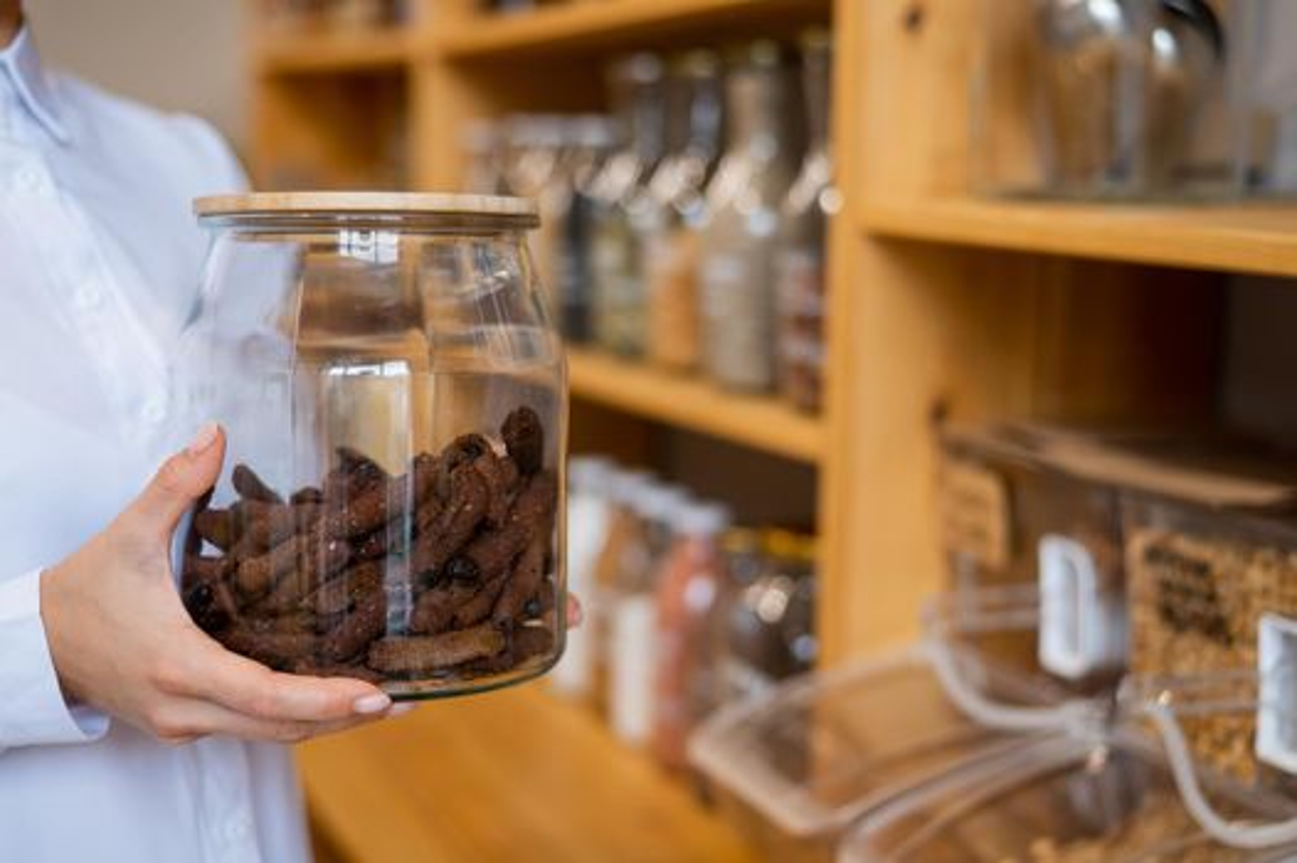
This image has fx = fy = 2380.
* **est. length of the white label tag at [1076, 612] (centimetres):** 7.6
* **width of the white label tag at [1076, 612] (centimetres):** 4.6
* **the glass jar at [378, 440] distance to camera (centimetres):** 110.0
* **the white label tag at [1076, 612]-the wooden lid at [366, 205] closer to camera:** wooden lid
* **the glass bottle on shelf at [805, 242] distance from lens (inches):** 60.0
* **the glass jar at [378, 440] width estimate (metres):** 0.153
